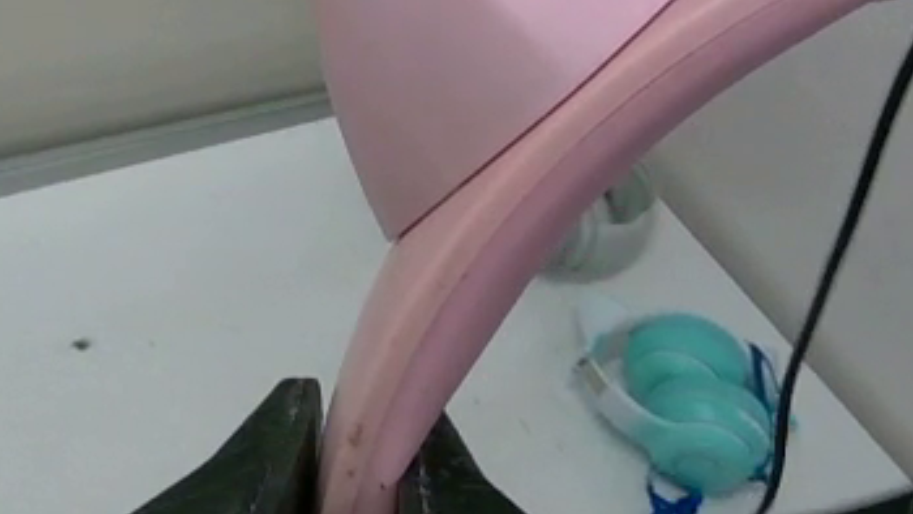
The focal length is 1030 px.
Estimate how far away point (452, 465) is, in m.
0.111
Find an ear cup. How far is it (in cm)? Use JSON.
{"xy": [708, 444], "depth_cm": 69.4}
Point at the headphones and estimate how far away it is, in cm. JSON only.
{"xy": [674, 382], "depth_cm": 72.1}
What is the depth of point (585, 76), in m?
0.096
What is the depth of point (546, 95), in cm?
9.8
